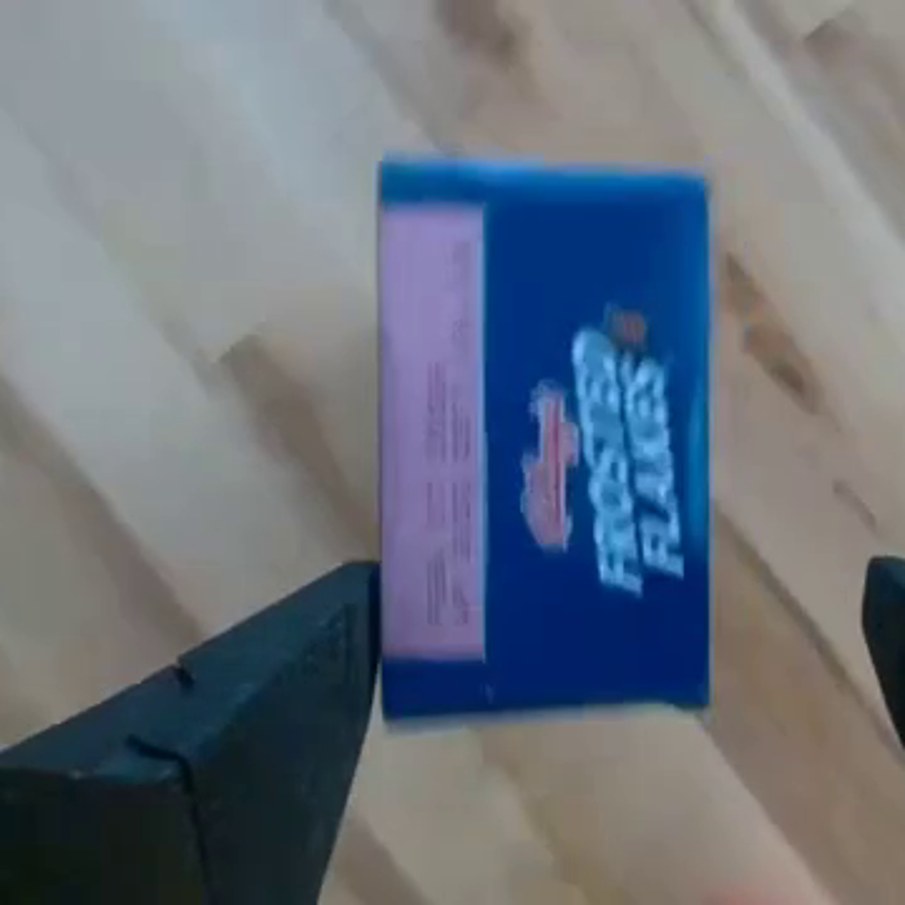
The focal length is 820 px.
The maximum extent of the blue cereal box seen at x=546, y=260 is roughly 2.7 inches.
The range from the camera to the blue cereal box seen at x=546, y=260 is 4.0 inches.
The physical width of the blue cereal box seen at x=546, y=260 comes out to 1.6 inches.
